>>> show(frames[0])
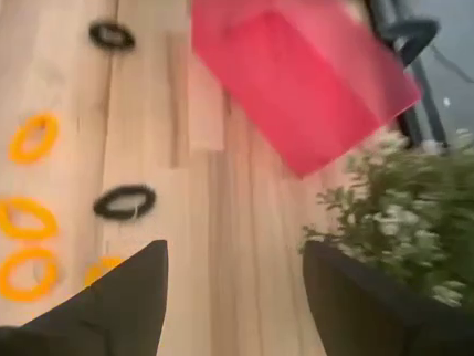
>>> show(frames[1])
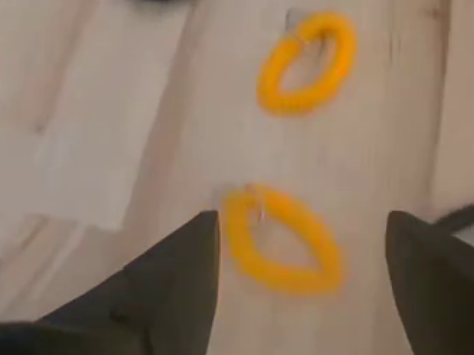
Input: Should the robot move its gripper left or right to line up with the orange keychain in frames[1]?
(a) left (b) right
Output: (b)
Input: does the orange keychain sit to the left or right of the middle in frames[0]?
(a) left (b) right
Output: (a)
